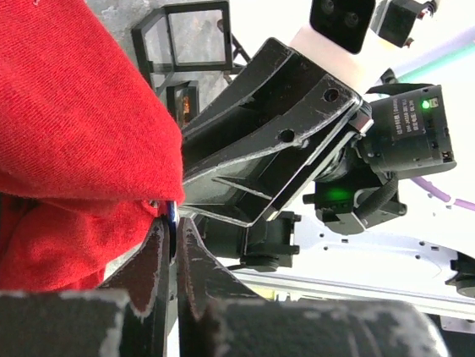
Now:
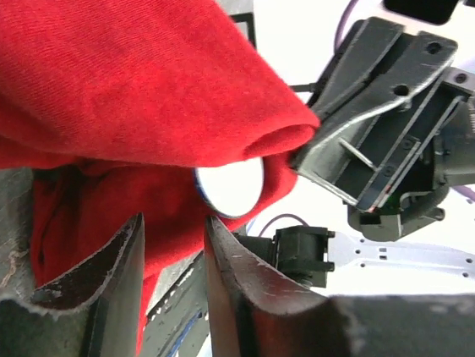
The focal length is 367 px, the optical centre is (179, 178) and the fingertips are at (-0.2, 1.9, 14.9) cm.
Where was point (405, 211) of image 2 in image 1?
[359, 207]
